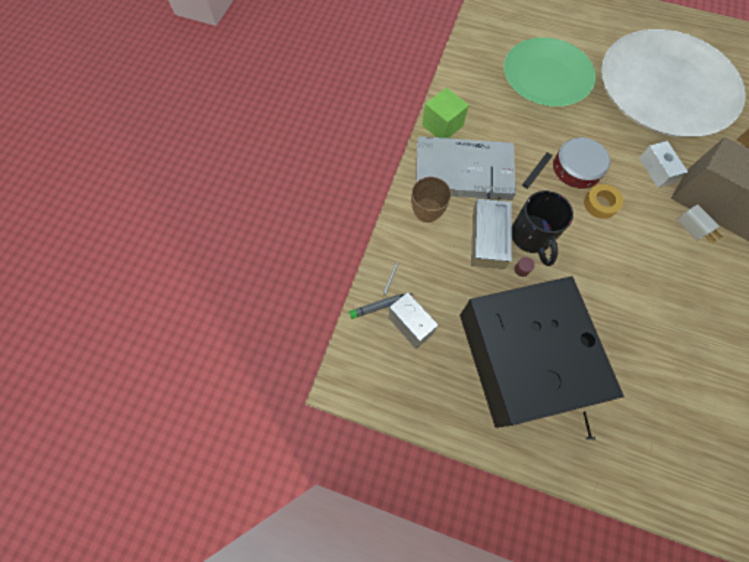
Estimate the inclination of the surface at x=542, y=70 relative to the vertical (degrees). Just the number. 90
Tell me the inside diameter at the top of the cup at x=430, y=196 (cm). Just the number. 5.8
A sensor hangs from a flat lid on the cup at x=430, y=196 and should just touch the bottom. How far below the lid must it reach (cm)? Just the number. 5.0
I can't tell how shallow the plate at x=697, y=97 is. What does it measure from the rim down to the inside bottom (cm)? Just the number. 2.4
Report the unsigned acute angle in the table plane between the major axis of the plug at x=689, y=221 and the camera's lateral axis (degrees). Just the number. 59
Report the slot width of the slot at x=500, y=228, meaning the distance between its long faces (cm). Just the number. 1.9
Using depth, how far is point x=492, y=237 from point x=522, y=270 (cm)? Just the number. 6.7
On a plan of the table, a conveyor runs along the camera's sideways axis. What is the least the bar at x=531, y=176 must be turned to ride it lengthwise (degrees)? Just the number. 52
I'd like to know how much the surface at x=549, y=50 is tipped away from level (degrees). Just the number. 26
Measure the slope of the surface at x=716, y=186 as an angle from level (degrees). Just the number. 90
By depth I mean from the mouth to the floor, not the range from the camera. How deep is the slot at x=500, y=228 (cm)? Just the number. 0.7
